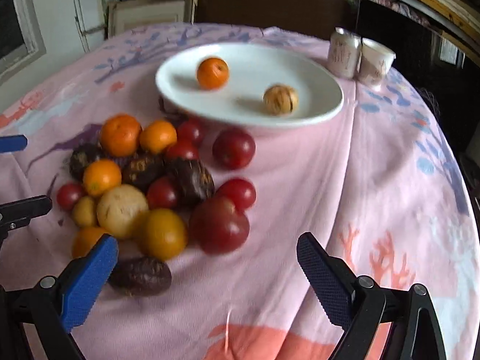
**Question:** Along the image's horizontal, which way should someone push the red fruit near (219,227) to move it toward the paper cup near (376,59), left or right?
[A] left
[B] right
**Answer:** B

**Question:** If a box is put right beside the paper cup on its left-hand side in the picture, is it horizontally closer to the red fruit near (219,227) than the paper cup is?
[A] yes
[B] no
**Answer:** A

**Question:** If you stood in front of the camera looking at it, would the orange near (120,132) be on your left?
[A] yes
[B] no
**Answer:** B

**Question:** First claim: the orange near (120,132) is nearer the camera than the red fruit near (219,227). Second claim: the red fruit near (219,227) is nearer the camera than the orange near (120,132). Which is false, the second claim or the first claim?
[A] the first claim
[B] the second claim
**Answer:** A

